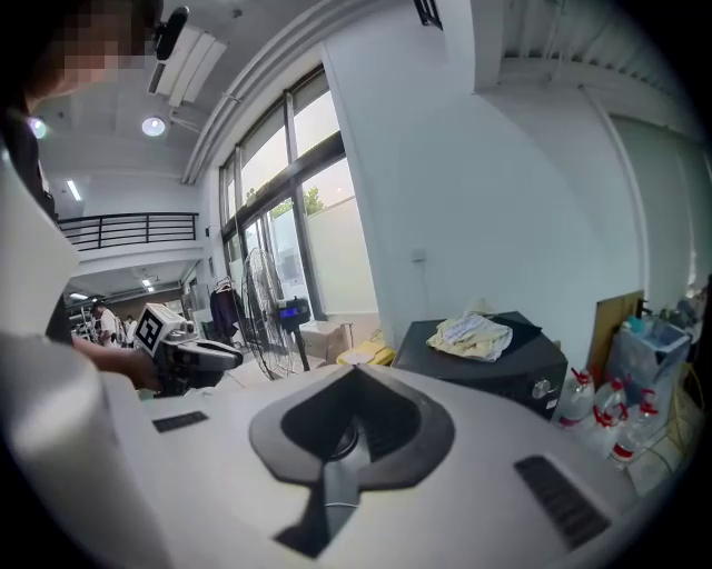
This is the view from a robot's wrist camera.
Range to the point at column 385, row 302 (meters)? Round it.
1.30 m
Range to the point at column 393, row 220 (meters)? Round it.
1.19 m
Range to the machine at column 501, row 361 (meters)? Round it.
0.41 m
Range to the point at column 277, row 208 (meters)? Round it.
2.27 m
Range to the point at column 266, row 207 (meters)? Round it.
2.35 m
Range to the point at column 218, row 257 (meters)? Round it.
3.18 m
